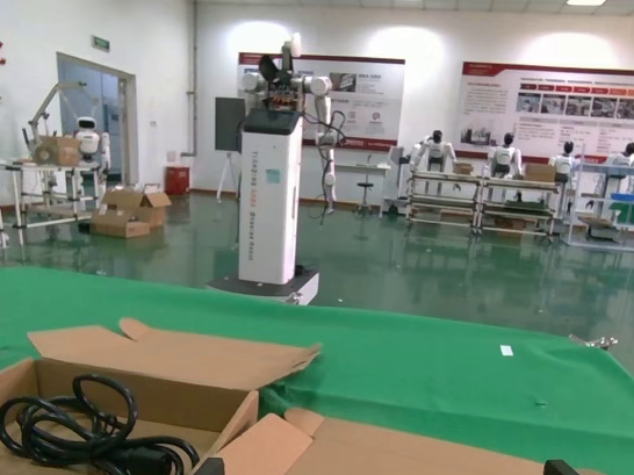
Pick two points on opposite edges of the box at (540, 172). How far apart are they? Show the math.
Actual span ≈ 37.3 cm
Edges: (525, 171), (554, 174)
Span in pixels = √((554 − 525)² + (174 − 171)²) = 29 px
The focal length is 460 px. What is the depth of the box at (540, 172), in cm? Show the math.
Depth = focal length × actual span ÷ span in pixels = 460 × 37.3 ÷ 29 = 591.7 cm
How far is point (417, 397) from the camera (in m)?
0.546
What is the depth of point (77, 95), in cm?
530.3
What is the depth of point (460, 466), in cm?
41.6
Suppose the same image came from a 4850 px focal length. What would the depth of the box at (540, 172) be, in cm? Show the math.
Depth = focal length × actual span ÷ span in pixels = 4850 × 37.3 ÷ 29 = 6238.1 cm
